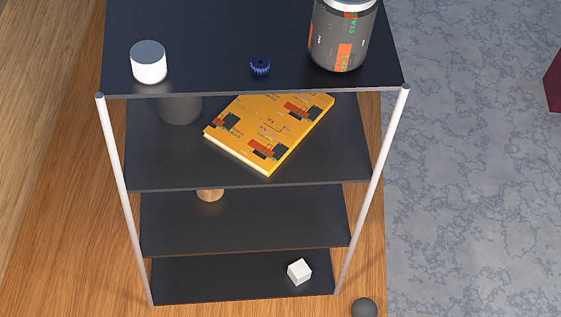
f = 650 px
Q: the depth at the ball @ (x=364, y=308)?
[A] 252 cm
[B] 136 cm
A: B
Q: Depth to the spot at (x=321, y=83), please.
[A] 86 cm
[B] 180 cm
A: A
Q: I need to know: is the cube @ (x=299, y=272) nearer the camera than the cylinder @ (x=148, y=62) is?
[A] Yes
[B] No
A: B
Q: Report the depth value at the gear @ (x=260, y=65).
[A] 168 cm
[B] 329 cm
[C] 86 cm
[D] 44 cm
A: C
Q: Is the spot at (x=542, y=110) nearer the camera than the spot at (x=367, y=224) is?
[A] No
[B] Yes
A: A
